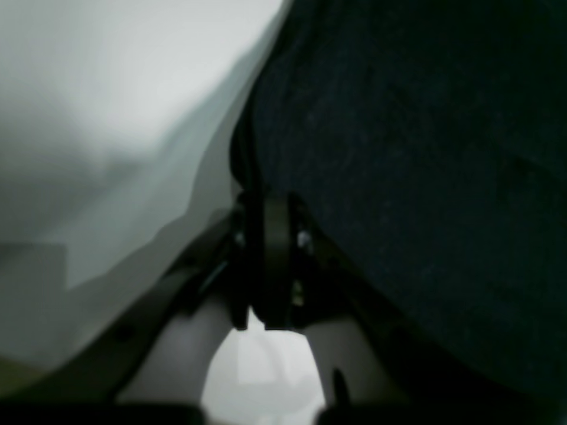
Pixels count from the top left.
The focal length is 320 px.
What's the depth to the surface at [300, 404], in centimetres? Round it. 13 centimetres
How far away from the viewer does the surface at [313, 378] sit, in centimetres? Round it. 14 centimetres
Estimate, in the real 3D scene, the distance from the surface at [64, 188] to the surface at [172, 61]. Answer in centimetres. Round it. 7 centimetres
